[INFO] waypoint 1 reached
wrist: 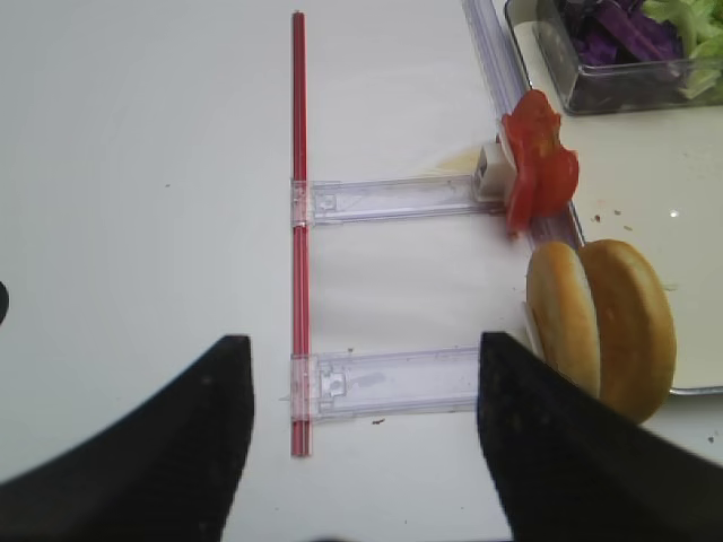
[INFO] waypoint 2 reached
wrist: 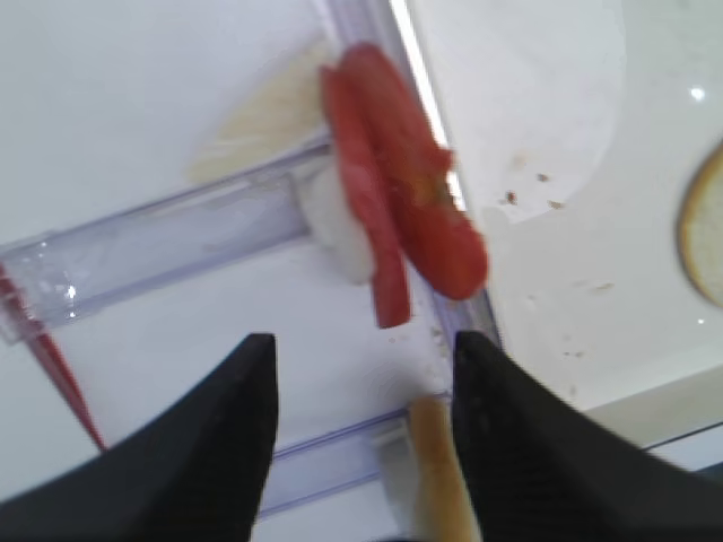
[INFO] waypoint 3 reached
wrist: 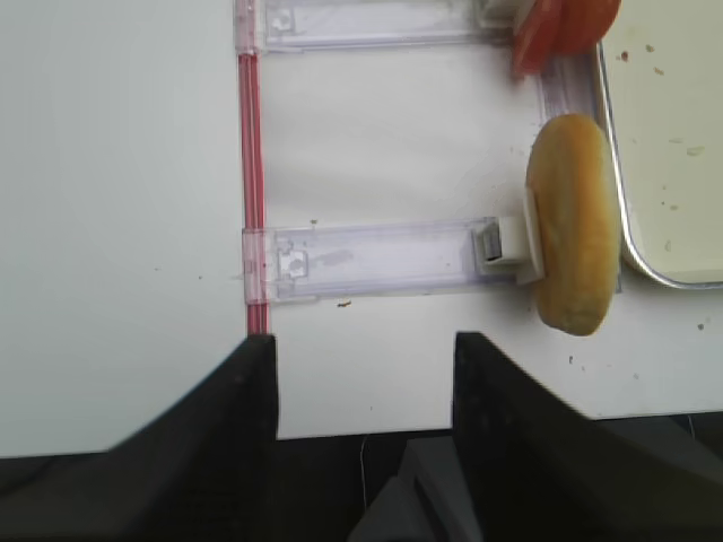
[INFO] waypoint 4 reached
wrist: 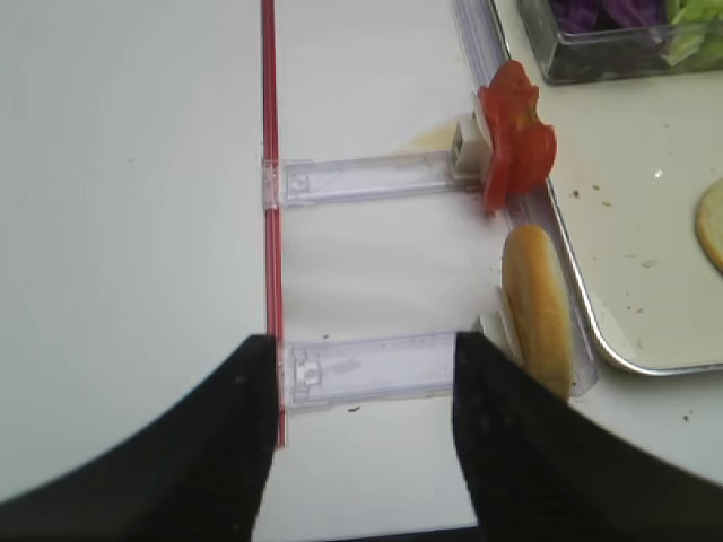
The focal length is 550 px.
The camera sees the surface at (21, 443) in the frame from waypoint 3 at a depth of 27.0 centimeters.
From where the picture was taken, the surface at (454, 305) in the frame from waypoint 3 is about 28.8 centimeters away.
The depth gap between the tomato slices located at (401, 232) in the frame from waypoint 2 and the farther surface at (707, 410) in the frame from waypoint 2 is 8.2 centimeters.
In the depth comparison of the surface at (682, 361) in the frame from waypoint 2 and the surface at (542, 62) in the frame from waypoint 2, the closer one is the surface at (542, 62) in the frame from waypoint 2.
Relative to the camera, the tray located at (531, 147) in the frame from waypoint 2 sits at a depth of 22.5 centimeters.
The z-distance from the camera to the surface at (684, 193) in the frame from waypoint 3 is 30.0 centimeters.
